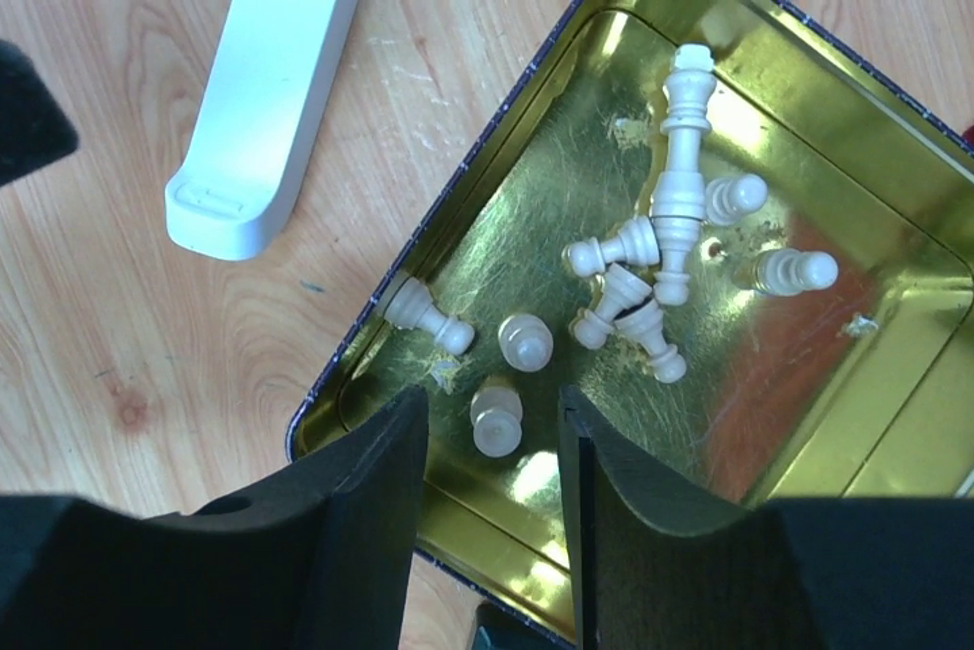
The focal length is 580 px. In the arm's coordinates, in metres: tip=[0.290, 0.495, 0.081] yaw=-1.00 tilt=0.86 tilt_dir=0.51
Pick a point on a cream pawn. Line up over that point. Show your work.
Cream pawn: at (495, 417)
Spot straight below the gripper: (487, 377)
Offset right in the picture: about 0.002 m
Offset up in the picture: about -0.008 m
Picture right, in the arm's axes = (cos(yaw), sin(yaw)) = (cos(-1.00), sin(-1.00)) = (0.540, -0.841)
Picture up, in the arm's axes = (-sin(yaw), cos(yaw)) = (0.841, 0.540)
Move = offset right * picture right + offset up * picture up = 0.002 * (0.540, -0.841) + (-0.008) * (0.841, 0.540) = (-0.006, -0.006) m
Goal = tip + move = (0.290, 0.495) + (-0.006, -0.006) = (0.284, 0.489) m
Distance to move = sqrt((-0.006)^2 + (-0.006)^2) = 0.008 m
Lined up before moving (within 0.02 m)? 0.008 < 0.02, so yes
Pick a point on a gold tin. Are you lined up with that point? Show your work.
Gold tin: at (894, 339)
Spot straight below the gripper: (487, 377)
Offset right in the picture: about 0.144 m
Offset up in the picture: about 0.013 m
Picture right, in the arm's axes = (cos(yaw), sin(yaw)) = (cos(-1.00), sin(-1.00)) = (0.540, -0.841)
Picture up, in the arm's axes = (-sin(yaw), cos(yaw)) = (0.841, 0.540)
Move = offset right * picture right + offset up * picture up = 0.144 * (0.540, -0.841) + 0.013 * (0.841, 0.540) = (0.089, -0.114) m
Goal = tip + move = (0.290, 0.495) + (0.089, -0.114) = (0.379, 0.381) m
Distance to move = sqrt(0.089^2 + (-0.114)^2) = 0.145 m
Lined up (within 0.02 m)? 0.145 >= 0.02, so no
